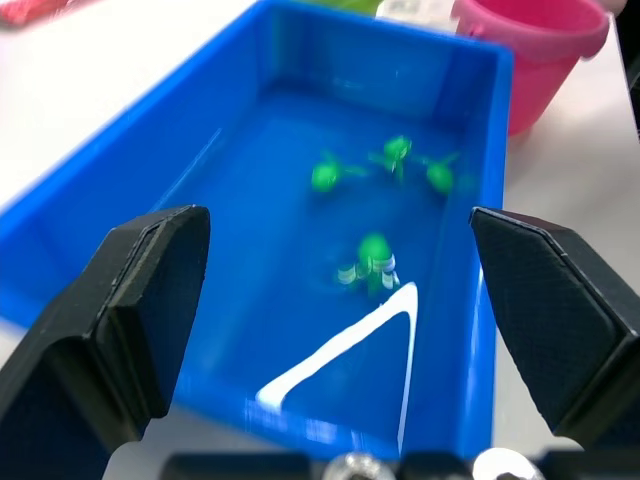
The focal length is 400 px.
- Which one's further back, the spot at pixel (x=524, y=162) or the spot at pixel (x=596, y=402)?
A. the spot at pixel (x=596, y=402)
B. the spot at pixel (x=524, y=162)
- B
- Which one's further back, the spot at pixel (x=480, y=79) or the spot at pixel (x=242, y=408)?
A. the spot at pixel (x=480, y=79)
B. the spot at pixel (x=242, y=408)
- A
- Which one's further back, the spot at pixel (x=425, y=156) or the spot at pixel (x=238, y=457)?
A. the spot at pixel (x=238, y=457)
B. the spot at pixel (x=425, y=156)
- B
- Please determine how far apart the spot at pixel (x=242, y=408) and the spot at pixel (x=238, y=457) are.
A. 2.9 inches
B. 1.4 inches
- A
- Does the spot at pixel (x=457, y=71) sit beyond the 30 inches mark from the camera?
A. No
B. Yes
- A
